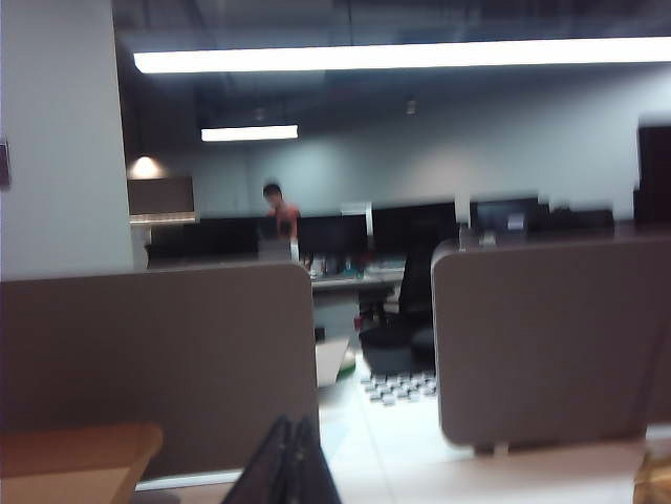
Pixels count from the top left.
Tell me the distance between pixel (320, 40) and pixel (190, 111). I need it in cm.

184.1

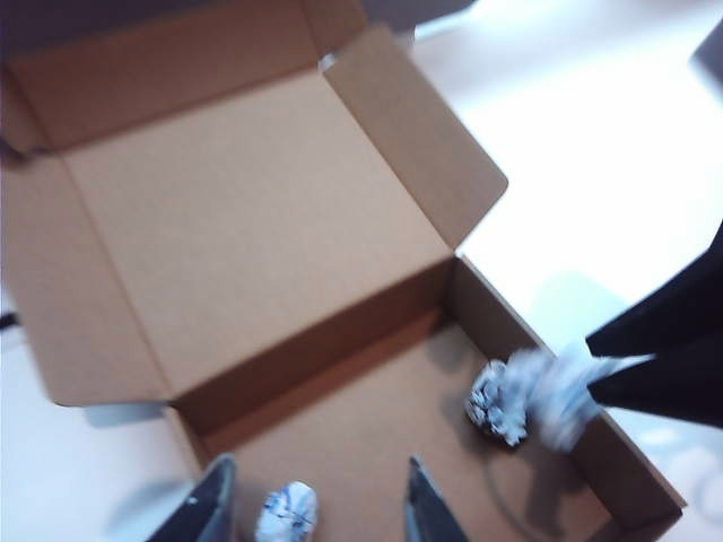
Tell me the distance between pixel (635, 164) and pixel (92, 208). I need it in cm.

45.7

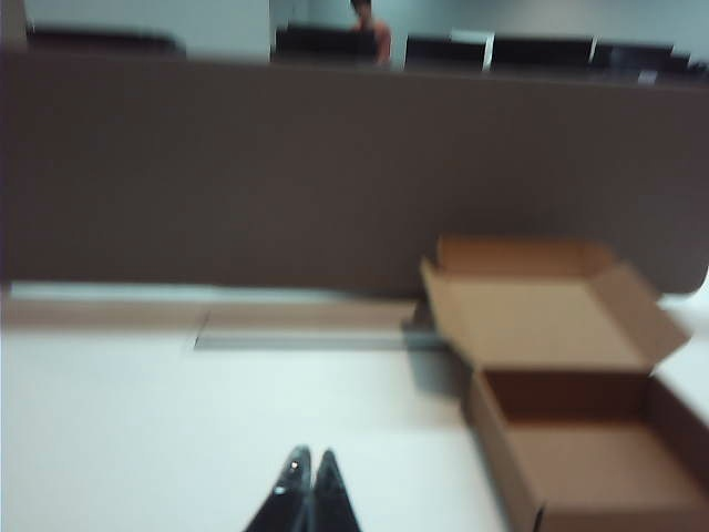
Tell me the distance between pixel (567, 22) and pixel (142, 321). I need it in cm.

443.0

